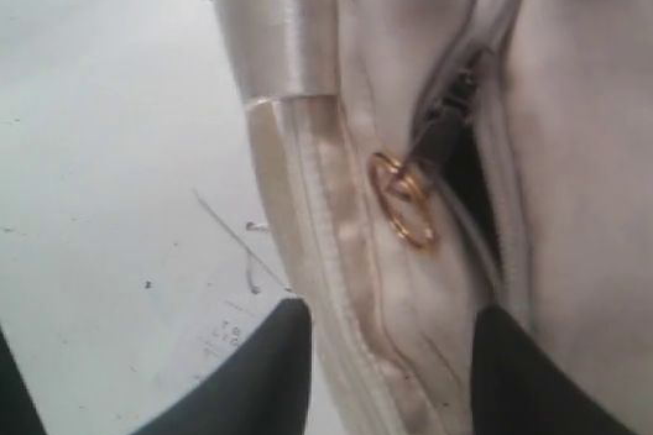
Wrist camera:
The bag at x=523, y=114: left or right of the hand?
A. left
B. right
B
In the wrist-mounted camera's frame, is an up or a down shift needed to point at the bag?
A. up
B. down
A
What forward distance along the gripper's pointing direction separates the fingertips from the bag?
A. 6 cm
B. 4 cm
B
